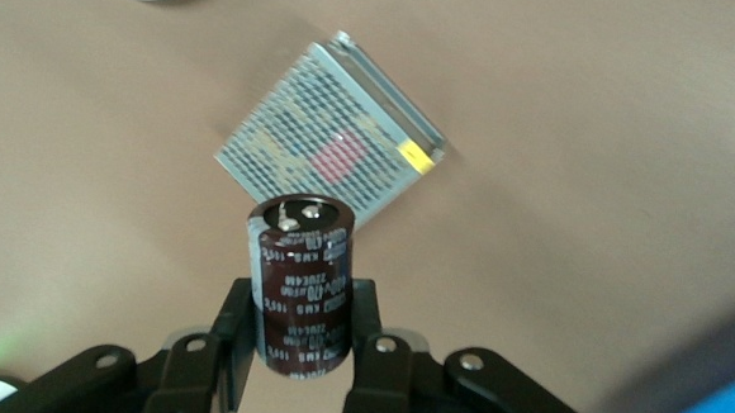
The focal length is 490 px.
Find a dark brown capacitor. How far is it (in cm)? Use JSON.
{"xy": [302, 273], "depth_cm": 13.0}
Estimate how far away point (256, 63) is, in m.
0.345
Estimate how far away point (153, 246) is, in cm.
42.2
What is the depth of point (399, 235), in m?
0.348
